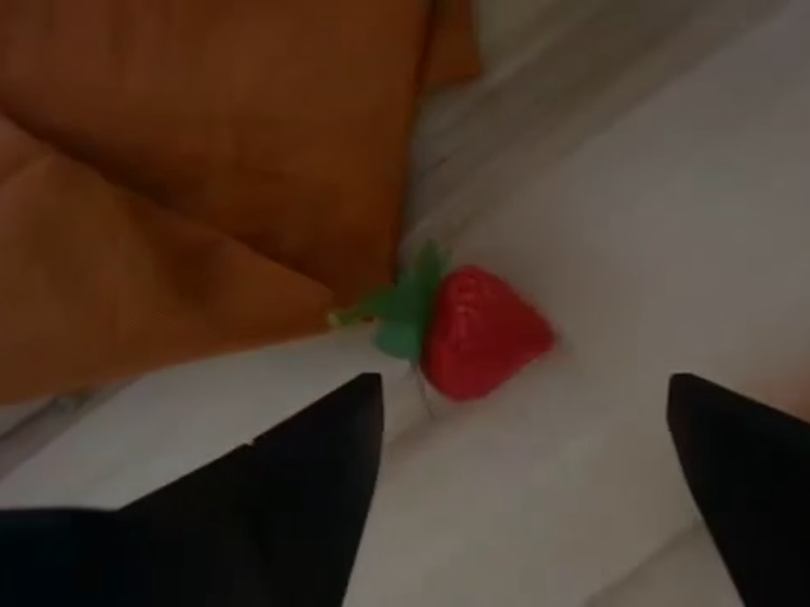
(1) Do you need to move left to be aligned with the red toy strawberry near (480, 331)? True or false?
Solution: true
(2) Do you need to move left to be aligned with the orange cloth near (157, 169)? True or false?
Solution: true
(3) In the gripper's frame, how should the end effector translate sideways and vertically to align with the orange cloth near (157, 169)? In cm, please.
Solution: 8.7 centimeters to the left and 4.2 centimeters up
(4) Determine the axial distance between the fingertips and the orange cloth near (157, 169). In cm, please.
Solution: 3.6 centimeters
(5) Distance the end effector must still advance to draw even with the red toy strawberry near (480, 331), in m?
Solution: 0.022 meters
